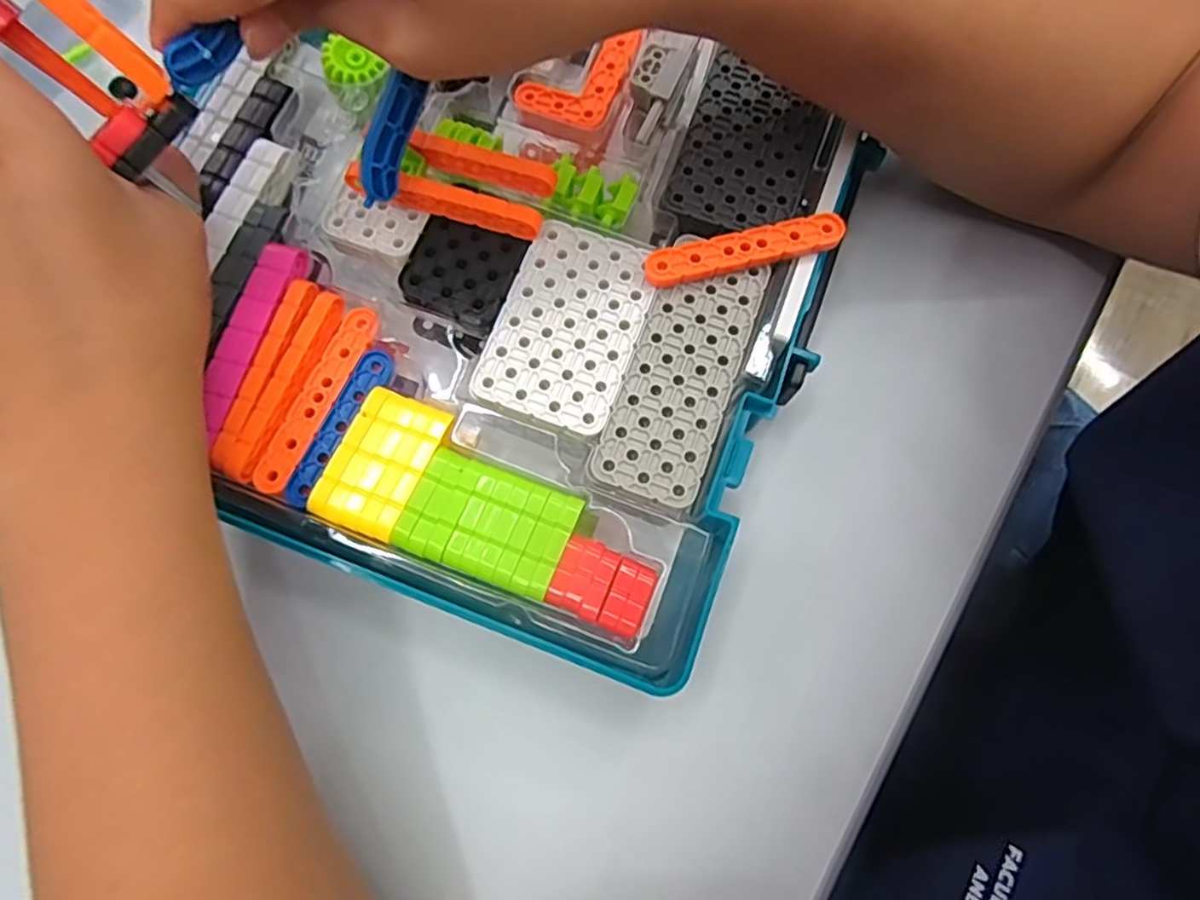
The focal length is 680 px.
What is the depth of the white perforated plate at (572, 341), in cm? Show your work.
Opposite edges: (598, 234), (531, 417)
Real size ≈ 7.1 cm
Size in pixels = √((598 - 531)² + (417 - 234)²) = 195 px
Depth = focal length · real size / size in pixels = 680 · 7.1 / 195 = 24.8 cm
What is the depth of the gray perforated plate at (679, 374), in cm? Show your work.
Opposite edges: (762, 267), (673, 510)
Real size ≈ 9.3 cm
Size in pixels = √((762 - 673)² + (510 - 267)²) = 259 px
Depth = focal length · real size / size in pixels = 680 · 9.3 / 259 = 24.4 cm
